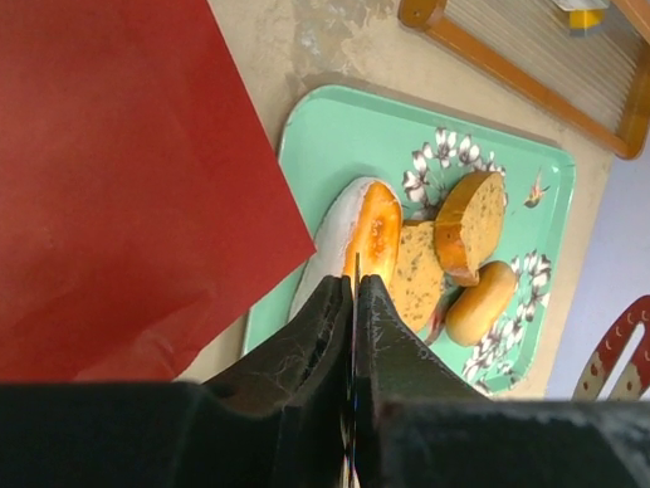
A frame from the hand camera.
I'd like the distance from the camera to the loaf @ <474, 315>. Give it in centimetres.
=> 53.3 cm
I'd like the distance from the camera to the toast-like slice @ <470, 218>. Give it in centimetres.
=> 50.3 cm
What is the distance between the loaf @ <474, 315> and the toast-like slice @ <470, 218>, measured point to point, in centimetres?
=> 10.2 cm
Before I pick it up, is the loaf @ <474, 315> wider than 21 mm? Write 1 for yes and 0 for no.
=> 1
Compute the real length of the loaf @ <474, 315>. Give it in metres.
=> 0.094 m
